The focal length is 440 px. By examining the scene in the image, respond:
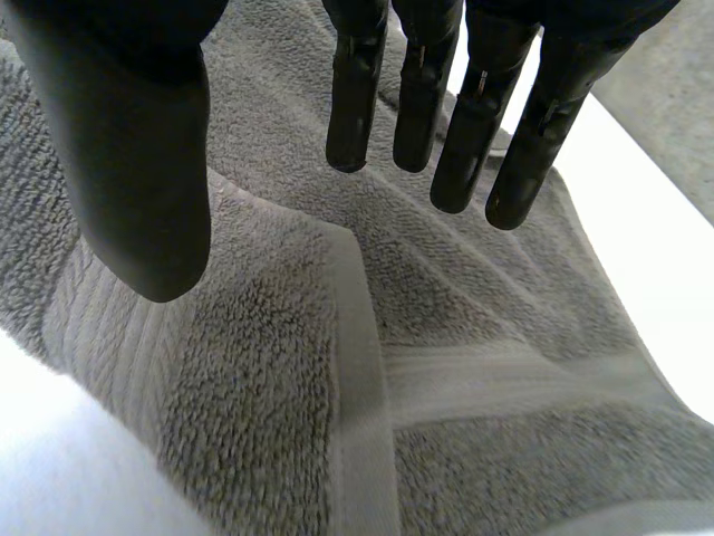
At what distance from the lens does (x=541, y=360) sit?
21.7 cm

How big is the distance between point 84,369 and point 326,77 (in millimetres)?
198

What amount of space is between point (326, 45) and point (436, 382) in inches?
8.04

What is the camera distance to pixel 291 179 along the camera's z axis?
21.9 cm

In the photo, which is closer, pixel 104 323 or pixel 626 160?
pixel 104 323

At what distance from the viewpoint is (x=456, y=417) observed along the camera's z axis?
180 mm

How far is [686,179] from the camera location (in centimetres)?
49.6

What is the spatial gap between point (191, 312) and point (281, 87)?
0.146 m

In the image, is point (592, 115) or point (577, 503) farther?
point (592, 115)

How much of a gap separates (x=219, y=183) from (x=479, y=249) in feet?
0.453

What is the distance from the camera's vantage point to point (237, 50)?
24.6cm

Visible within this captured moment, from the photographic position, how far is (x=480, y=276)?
0.747ft

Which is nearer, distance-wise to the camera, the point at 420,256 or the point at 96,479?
the point at 96,479

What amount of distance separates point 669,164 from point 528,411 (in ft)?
1.523

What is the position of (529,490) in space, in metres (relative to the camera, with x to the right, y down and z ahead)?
(0.072, 0.092, 0.177)

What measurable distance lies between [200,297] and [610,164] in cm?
45.8

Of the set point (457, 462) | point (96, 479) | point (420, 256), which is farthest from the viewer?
point (420, 256)

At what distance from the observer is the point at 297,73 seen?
25.2 cm

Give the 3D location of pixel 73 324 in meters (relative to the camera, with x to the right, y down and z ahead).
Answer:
(-0.094, 0.020, 0.146)

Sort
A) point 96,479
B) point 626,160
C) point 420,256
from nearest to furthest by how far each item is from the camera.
1. point 96,479
2. point 420,256
3. point 626,160

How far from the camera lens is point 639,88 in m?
0.518

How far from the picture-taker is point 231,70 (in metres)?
0.239

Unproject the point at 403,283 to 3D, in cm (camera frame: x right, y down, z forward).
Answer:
(2.4, 0.9, 20.9)
